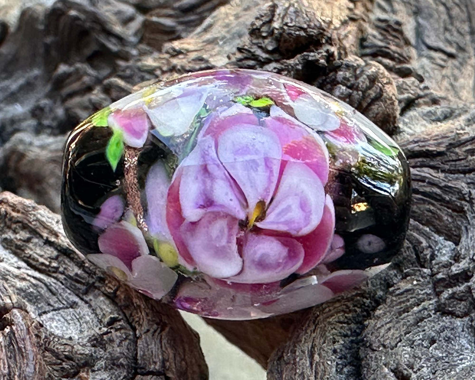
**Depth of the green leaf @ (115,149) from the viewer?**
Somewhere near 0.063m.

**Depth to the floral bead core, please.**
Around 0.060m.

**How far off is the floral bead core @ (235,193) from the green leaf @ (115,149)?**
Around 0.010m, point to point.

